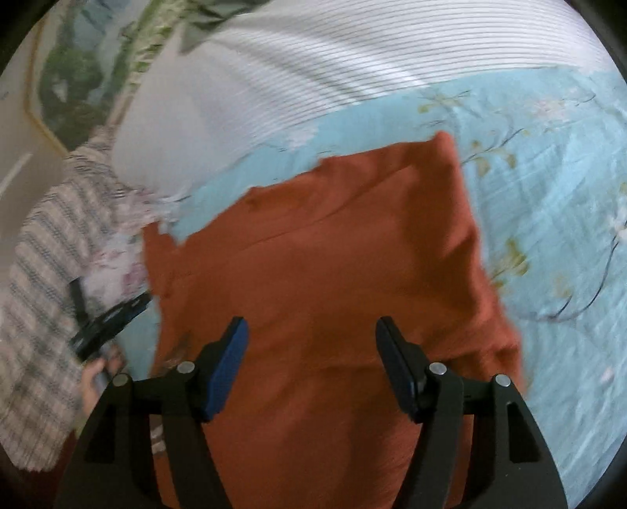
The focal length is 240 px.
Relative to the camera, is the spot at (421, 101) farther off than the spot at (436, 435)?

yes

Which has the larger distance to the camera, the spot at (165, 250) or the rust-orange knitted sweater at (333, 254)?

the spot at (165, 250)

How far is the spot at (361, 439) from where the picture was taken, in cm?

12.6 centimeters

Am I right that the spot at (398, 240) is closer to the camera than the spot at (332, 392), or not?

no

